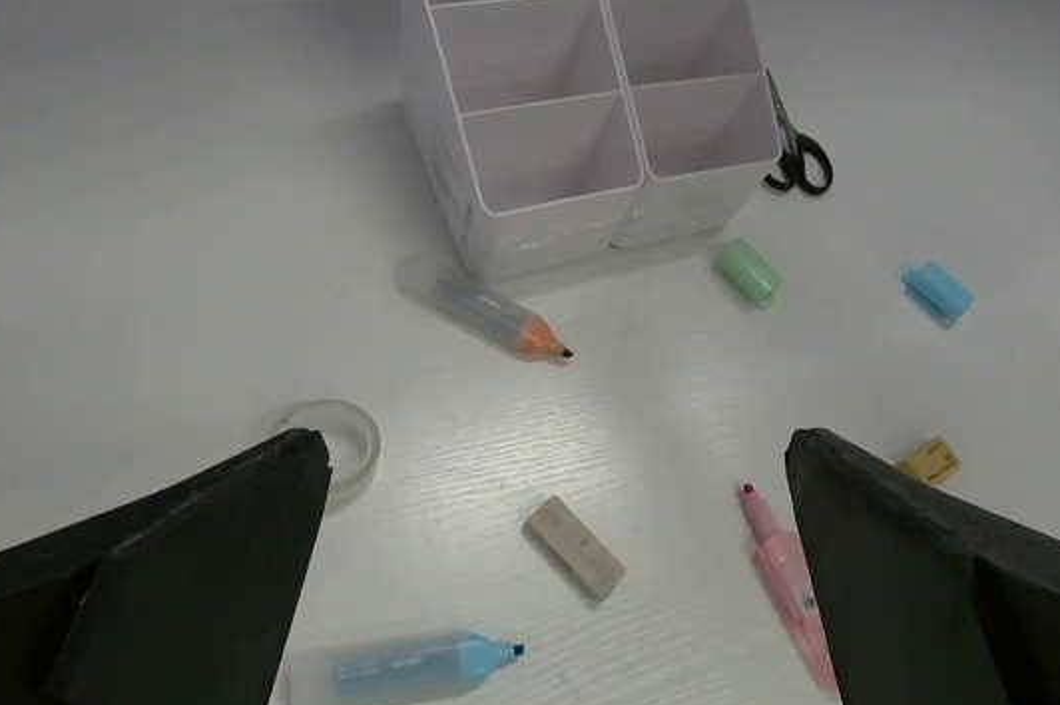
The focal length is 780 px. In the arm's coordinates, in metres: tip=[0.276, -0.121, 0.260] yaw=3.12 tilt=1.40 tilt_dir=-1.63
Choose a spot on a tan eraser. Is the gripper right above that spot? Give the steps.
Tan eraser: at (554, 526)
Where the gripper would land: (450, 641)
Error right in the image: about 0.048 m
Error up in the image: about 0.056 m
Image right, in the arm's axes = (cos(yaw), sin(yaw)) = (cos(3.12), sin(3.12)) = (-1.000, 0.022)
Image up, in the arm's axes = (-sin(yaw), cos(yaw)) = (-0.022, -1.000)
Move = error right * image right + error up * image up = 0.048 * (-1.000, 0.022) + 0.056 * (-0.022, -1.000) = (-0.049, -0.055) m
Target = tip + move = (0.276, -0.121) + (-0.049, -0.055) = (0.227, -0.176) m
Distance to move = sqrt((-0.049)^2 + (-0.055)^2) = 0.074 m
Lined up (within 0.02 m)? 0.074 >= 0.02, so no
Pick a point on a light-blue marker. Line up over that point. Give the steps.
Light-blue marker: at (347, 680)
Where the gripper would land: (450, 641)
Error right in the image: about -0.043 m
Error up in the image: about -0.018 m
Image right, in the arm's axes = (cos(yaw), sin(yaw)) = (cos(3.12), sin(3.12)) = (-1.000, 0.022)
Image up, in the arm's axes = (-sin(yaw), cos(yaw)) = (-0.022, -1.000)
Move = error right * image right + error up * image up = -0.043 * (-1.000, 0.022) + (-0.018) * (-0.022, -1.000) = (0.043, 0.017) m
Target = tip + move = (0.276, -0.121) + (0.043, 0.017) = (0.319, -0.104) m
Distance to move = sqrt(0.043^2 + 0.017^2) = 0.046 m
Lined up before the move (within 0.02 m)? 0.046 >= 0.02, so no
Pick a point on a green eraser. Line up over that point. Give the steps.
Green eraser: at (746, 267)
Where the gripper would land: (450, 641)
Error right in the image: about 0.162 m
Error up in the image: about 0.224 m
Image right, in the arm's axes = (cos(yaw), sin(yaw)) = (cos(3.12), sin(3.12)) = (-1.000, 0.022)
Image up, in the arm's axes = (-sin(yaw), cos(yaw)) = (-0.022, -1.000)
Move = error right * image right + error up * image up = 0.162 * (-1.000, 0.022) + 0.224 * (-0.022, -1.000) = (-0.167, -0.220) m
Target = tip + move = (0.276, -0.121) + (-0.167, -0.220) = (0.109, -0.341) m
Distance to move = sqrt((-0.167)^2 + (-0.220)^2) = 0.276 m
Lined up before the move (within 0.02 m)? 0.276 >= 0.02, so no
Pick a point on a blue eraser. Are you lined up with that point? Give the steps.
Blue eraser: at (941, 291)
Where the gripper would land: (450, 641)
Error right in the image: about 0.305 m
Error up in the image: about 0.231 m
Image right, in the arm's axes = (cos(yaw), sin(yaw)) = (cos(3.12), sin(3.12)) = (-1.000, 0.022)
Image up, in the arm's axes = (-sin(yaw), cos(yaw)) = (-0.022, -1.000)
Move = error right * image right + error up * image up = 0.305 * (-1.000, 0.022) + 0.231 * (-0.022, -1.000) = (-0.310, -0.224) m
Target = tip + move = (0.276, -0.121) + (-0.310, -0.224) = (-0.034, -0.345) m
Distance to move = sqrt((-0.310)^2 + (-0.224)^2) = 0.382 m
Lined up (within 0.02 m)? 0.382 >= 0.02, so no
